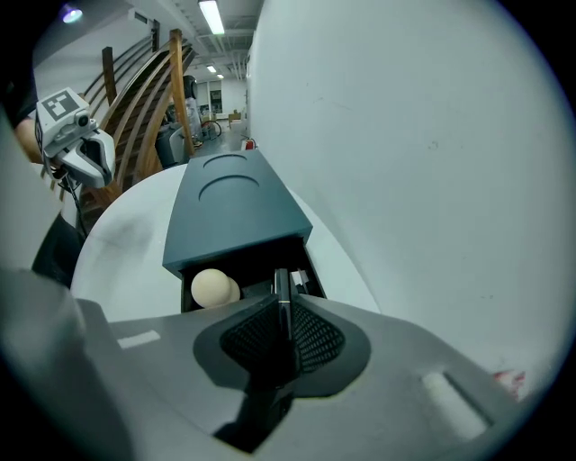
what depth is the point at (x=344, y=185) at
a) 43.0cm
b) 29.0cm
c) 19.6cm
c) 19.6cm
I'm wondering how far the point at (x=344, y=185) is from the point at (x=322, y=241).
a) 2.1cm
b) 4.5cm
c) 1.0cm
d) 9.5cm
d) 9.5cm
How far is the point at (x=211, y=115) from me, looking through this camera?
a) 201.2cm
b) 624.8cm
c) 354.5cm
c) 354.5cm
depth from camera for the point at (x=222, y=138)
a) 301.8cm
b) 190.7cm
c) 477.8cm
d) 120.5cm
a) 301.8cm
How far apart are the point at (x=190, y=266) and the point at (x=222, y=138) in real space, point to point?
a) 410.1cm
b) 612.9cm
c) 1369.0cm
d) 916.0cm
a) 410.1cm
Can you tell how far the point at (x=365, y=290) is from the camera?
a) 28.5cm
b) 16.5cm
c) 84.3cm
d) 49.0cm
b) 16.5cm
